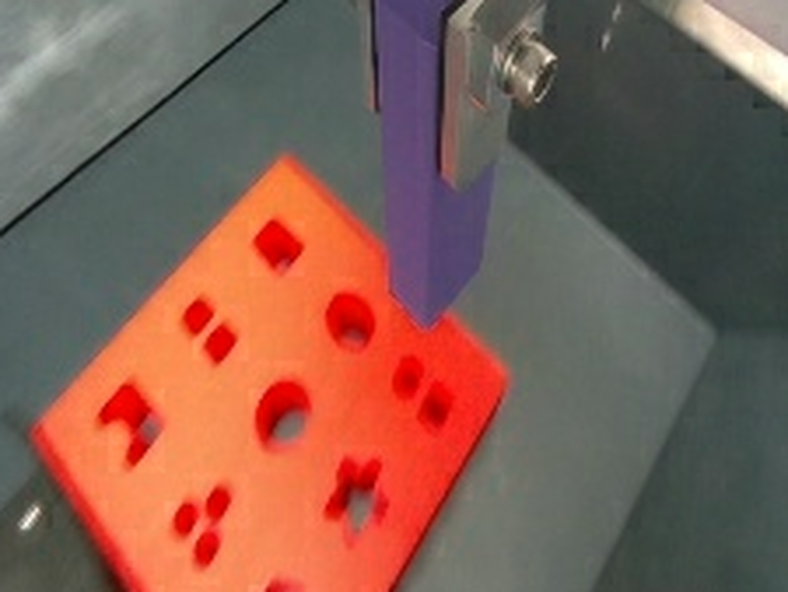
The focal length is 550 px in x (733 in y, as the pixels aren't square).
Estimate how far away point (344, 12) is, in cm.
60.4
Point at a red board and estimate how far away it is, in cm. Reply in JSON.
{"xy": [267, 443], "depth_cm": 39.0}
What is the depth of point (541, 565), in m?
0.38
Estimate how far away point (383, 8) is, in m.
0.13
